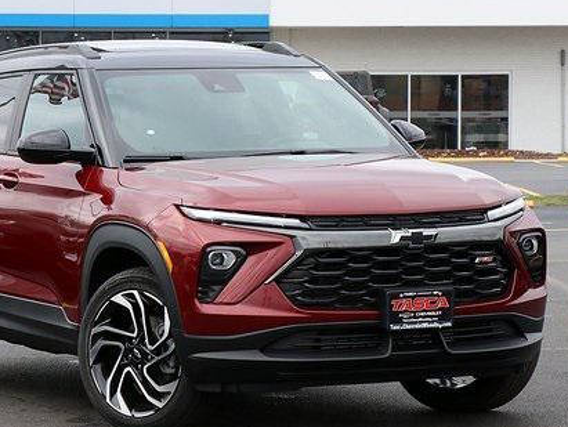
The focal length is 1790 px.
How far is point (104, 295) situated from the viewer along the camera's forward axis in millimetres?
7874

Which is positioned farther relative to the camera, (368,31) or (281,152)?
(368,31)

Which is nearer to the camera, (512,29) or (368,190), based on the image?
(368,190)

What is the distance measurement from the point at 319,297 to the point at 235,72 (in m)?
1.91

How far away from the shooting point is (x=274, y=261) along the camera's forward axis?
732 cm

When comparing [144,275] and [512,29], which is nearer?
[144,275]

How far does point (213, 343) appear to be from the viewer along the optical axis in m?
7.37

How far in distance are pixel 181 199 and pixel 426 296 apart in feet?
3.62

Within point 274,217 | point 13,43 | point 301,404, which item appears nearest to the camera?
point 274,217

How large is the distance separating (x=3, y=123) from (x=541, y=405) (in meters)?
3.09

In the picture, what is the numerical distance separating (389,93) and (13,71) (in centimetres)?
3588

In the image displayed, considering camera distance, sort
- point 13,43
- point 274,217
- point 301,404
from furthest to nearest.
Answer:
point 13,43 → point 301,404 → point 274,217

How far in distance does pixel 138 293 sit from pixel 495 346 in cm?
155

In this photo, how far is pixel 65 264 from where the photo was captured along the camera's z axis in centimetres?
828

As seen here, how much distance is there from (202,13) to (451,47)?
251 inches

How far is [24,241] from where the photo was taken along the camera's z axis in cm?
863

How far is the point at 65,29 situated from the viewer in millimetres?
43669

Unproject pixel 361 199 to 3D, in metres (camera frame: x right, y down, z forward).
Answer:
(0.32, -0.06, 7.49)

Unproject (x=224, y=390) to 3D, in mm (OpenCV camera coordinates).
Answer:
(-247, 734, 7459)

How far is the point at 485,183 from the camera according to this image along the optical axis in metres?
7.99

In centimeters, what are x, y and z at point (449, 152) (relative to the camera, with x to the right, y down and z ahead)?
(404, -148, 4383)

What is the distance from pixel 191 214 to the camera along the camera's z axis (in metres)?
7.49

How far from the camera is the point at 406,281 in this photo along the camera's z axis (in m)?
7.49
